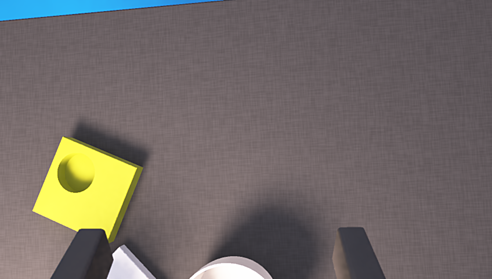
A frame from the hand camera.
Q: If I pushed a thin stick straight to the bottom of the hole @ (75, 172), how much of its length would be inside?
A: about 1.2 cm
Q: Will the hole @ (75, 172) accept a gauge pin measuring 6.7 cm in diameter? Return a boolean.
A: false
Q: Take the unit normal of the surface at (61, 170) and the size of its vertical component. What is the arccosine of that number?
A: about 90°
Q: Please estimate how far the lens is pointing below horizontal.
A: about 82°
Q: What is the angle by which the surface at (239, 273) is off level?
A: about 0°
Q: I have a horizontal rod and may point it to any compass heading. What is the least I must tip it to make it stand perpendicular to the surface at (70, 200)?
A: about 90°
